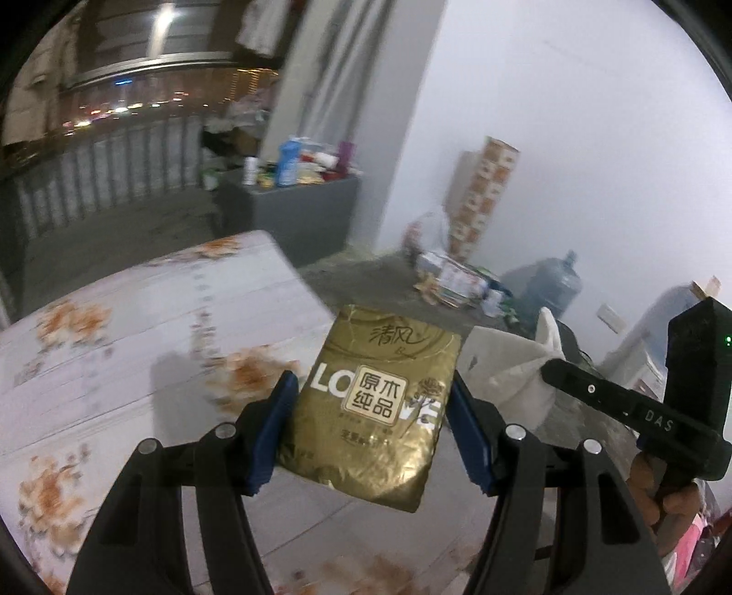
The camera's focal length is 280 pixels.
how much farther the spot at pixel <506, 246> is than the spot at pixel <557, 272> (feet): 1.1
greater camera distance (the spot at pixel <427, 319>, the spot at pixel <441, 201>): spot at pixel <441, 201>
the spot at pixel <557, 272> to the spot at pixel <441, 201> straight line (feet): 2.6
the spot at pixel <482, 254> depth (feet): 5.1
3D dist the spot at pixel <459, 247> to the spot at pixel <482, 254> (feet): 0.6
